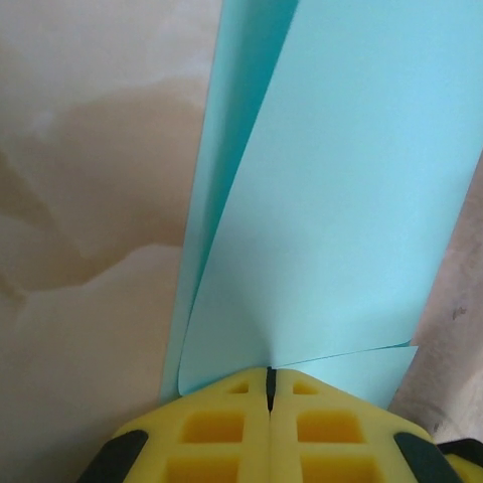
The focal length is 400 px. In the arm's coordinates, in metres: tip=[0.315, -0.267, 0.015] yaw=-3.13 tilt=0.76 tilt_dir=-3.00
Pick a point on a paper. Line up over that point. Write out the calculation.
Paper: pixel (352, 178)
Going straight down, the gripper lands at: (264, 384)
Error right in the image ≈ 0.027 m
Error up in the image ≈ 0.048 m
Image right, in the arm's axes = (cos(yaw), sin(yaw)) = (cos(-3.13), sin(-3.13)) = (-1.000, -0.012)
Image up, in the arm's axes = (-sin(yaw), cos(yaw)) = (0.012, -1.000)
Move = error right · image right + error up · image up = 0.027 · (-1.000, -0.012) + 0.048 · (0.012, -1.000) = (-0.026, -0.048) m
Goal = tip + move = (0.315, -0.267) + (-0.026, -0.048) = (0.289, -0.315) m
Distance to move = √((-0.026)² + (-0.048)²) = 0.055 m
Lined up before moving (within 0.02 m)? 0.055 ≥ 0.02, so no
